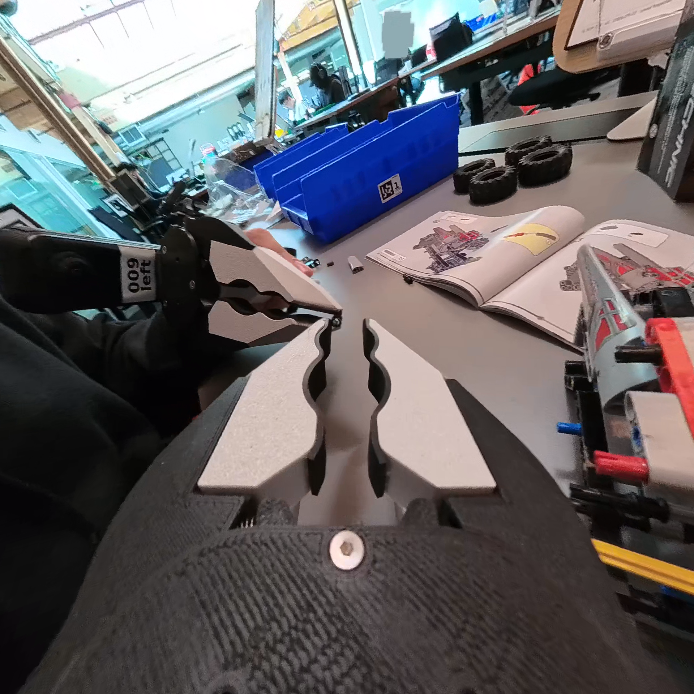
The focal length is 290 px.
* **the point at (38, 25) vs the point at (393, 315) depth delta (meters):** 3.43
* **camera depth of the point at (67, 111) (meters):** 4.18
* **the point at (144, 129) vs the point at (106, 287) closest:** point at (106, 287)
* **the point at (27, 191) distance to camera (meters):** 4.08
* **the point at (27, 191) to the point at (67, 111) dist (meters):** 1.29
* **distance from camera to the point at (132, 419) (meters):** 0.27
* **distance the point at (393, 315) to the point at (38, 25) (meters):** 6.65
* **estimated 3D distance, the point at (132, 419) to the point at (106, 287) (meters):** 0.14
